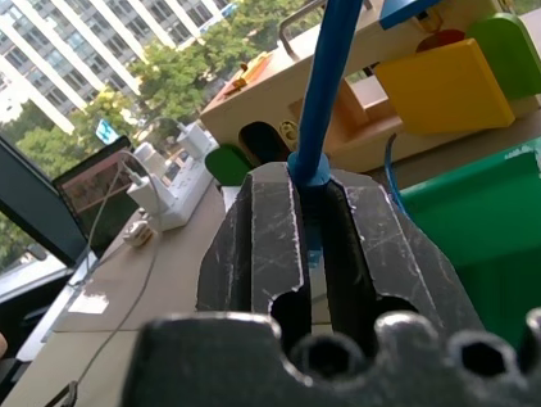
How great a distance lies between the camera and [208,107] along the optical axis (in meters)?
0.591

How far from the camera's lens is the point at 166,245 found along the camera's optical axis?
2.521 ft

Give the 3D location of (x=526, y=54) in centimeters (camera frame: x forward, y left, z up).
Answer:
(40.5, -20.9, 12.2)

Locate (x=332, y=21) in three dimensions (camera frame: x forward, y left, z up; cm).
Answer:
(7.5, -0.9, 2.8)

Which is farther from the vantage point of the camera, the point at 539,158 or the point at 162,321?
the point at 539,158

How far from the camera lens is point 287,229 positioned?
0.243ft

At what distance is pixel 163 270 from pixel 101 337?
0.393 ft

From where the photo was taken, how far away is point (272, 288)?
65 mm

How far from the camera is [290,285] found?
0.213ft

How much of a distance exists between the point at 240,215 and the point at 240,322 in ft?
0.076

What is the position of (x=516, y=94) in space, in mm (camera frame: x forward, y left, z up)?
(428, -211, 94)

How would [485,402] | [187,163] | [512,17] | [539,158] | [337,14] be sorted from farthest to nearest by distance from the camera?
[187,163]
[512,17]
[539,158]
[337,14]
[485,402]

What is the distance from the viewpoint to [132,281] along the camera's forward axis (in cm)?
75.5

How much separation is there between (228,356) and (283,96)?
0.490m

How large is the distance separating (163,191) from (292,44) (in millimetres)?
333

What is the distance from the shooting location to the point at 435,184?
0.357 metres

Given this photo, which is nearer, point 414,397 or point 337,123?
point 414,397

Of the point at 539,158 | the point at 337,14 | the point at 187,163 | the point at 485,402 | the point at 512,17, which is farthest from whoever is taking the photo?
the point at 187,163

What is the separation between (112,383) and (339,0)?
0.594 meters

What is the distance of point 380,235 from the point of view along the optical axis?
0.248 feet

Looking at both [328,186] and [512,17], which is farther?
[512,17]

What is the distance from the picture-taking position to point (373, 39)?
449 mm
